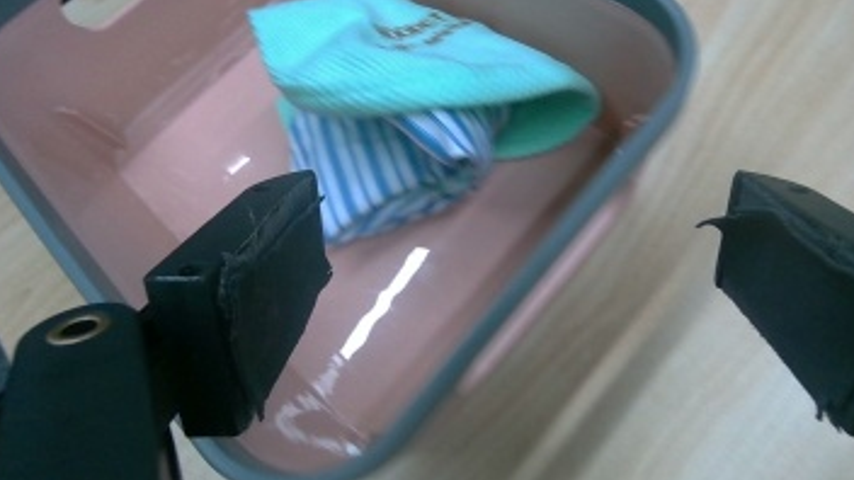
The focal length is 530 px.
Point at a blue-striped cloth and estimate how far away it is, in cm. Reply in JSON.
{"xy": [399, 166], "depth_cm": 22.5}
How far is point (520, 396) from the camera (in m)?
0.211
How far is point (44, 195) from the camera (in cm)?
20.4
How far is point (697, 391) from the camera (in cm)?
20.2
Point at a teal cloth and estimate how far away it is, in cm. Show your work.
Pixel: (369, 56)
Opposite edges: (260, 44), (598, 98)
Size in the image = sqrt((598 - 260)**2 + (98 - 44)**2) = 342 px
Actual size ~ 13.9 cm
Depth = focal length * actual size / size in the image = 530 * 13.9 / 342 = 21.5 cm
